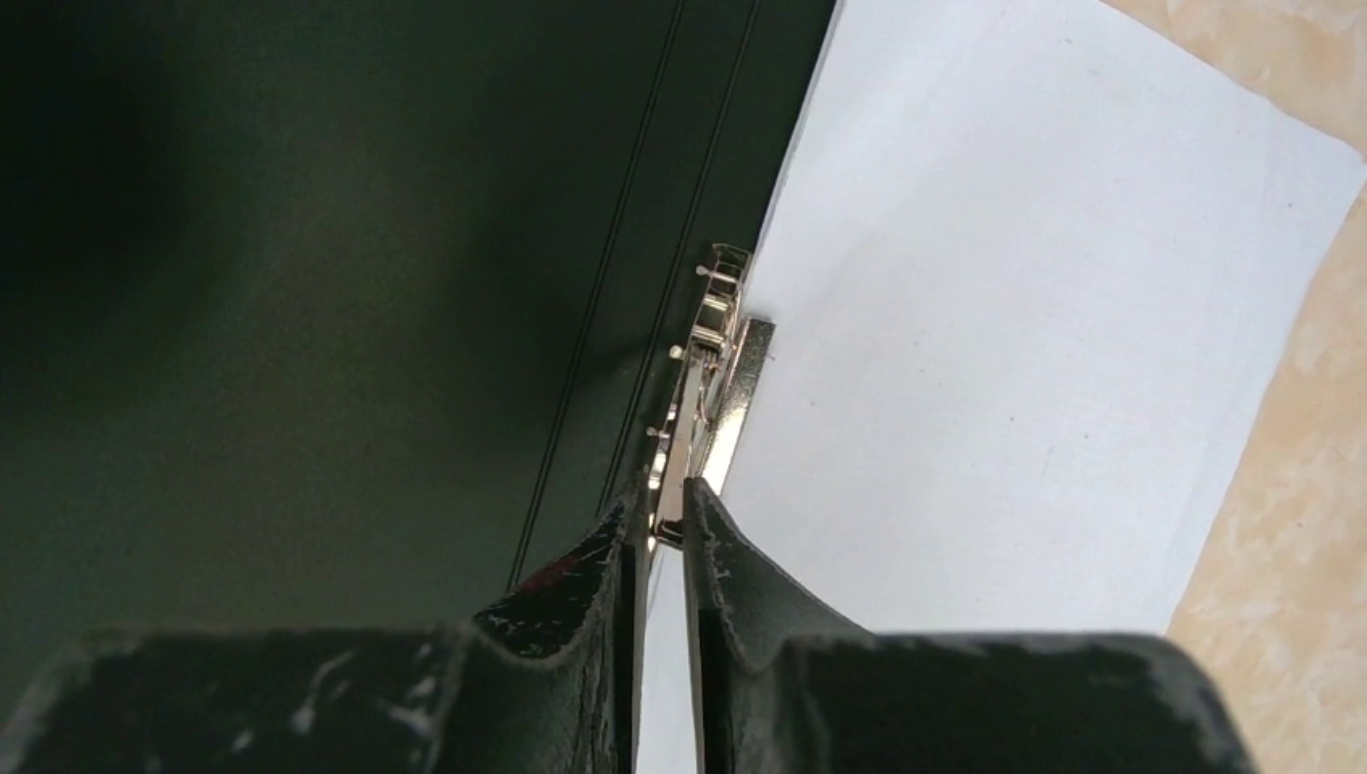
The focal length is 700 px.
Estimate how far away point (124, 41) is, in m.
0.154
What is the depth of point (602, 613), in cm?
7.9
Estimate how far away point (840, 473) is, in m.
0.228
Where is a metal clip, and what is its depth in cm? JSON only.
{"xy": [724, 350], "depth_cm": 20.6}
